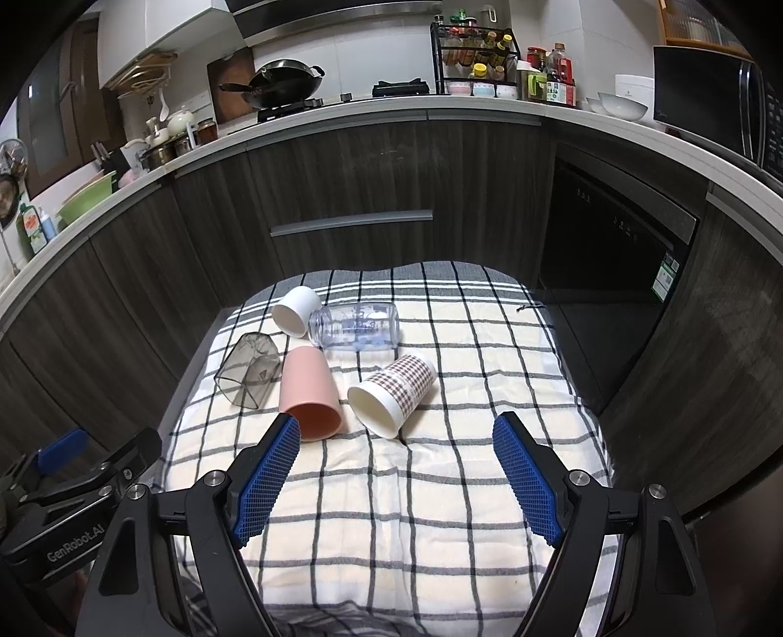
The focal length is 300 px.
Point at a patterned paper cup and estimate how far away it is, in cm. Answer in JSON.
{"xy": [381, 401], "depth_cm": 30.0}
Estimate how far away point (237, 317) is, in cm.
54.3
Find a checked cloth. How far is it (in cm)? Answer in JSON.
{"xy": [409, 534], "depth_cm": 25.4}
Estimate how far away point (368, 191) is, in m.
0.907
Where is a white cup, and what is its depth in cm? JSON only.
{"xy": [294, 308], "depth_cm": 44.0}
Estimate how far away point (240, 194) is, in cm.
89.2
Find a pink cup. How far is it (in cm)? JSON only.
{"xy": [308, 390], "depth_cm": 31.8}
